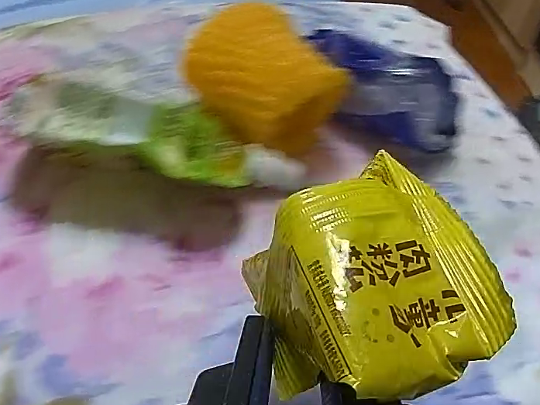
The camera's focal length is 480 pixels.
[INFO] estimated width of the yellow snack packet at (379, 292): 4.9 cm
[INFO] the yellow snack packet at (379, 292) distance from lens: 8.7 cm
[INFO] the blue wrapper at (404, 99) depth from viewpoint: 23.4 cm
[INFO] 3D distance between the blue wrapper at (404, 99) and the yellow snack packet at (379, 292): 16.8 cm
